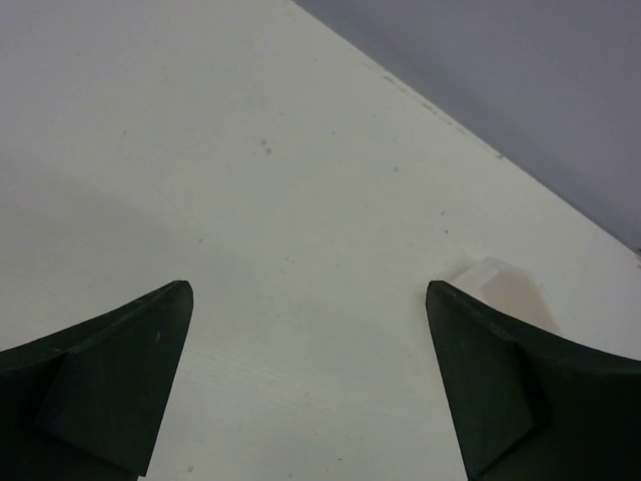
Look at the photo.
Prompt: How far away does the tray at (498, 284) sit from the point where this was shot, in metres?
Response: 0.542m

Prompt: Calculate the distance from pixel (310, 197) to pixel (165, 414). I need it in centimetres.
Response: 25.3cm

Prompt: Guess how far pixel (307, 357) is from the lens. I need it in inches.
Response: 14.8in

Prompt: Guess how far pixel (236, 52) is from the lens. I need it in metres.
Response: 0.456m

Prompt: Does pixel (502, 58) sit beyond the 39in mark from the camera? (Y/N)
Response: N

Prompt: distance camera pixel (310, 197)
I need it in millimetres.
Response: 438mm

